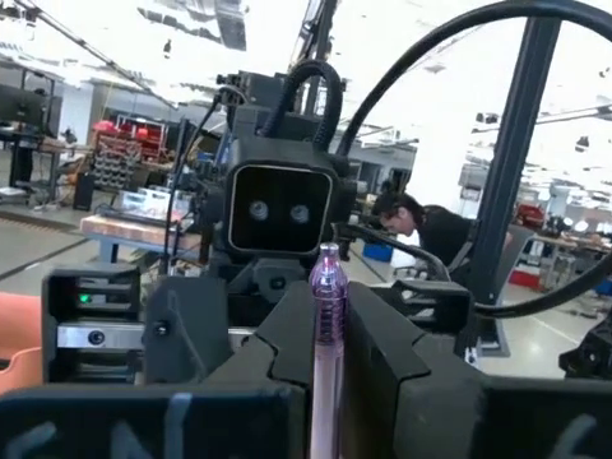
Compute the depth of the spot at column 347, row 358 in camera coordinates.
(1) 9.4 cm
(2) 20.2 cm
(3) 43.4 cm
(1)
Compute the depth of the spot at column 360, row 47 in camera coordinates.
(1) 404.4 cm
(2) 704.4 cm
(1)
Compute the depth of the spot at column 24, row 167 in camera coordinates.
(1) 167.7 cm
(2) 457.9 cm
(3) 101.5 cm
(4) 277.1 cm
(2)
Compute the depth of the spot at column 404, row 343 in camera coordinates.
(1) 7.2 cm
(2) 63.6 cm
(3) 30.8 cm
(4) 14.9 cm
(1)
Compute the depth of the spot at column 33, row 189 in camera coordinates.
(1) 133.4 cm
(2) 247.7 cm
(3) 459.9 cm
(3)
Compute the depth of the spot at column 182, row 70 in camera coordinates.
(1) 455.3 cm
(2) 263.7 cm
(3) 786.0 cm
(1)
